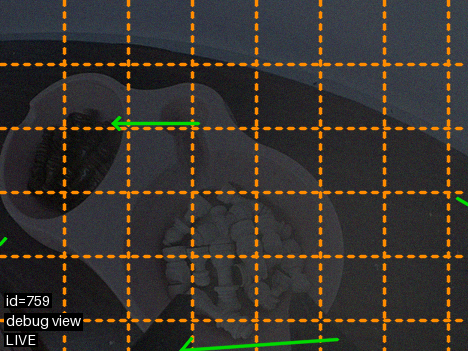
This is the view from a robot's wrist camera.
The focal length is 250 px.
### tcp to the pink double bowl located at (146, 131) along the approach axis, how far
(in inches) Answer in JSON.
{"result_in": 3.6}

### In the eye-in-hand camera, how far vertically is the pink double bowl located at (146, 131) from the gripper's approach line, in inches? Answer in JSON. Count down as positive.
{"down_in": -2.0}

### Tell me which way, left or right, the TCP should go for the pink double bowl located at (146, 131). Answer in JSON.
{"result": "left"}

